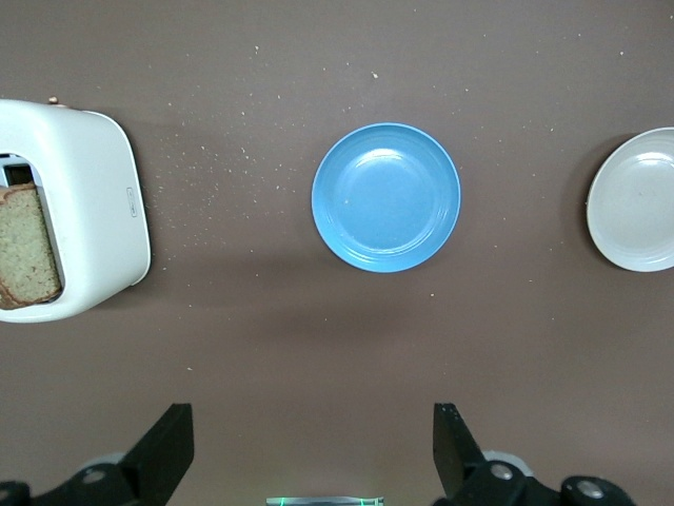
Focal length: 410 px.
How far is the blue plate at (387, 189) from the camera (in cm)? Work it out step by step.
Actual span ≈ 19.7 cm
Opposite edges: (385, 123), (385, 271)
Span in pixels = 271 − 123 = 148 px
Depth = focal length × actual span ÷ span in pixels = 410 × 19.7 ÷ 148 = 54.6 cm
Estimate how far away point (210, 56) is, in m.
0.519
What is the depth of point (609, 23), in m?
0.525
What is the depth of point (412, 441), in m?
0.658
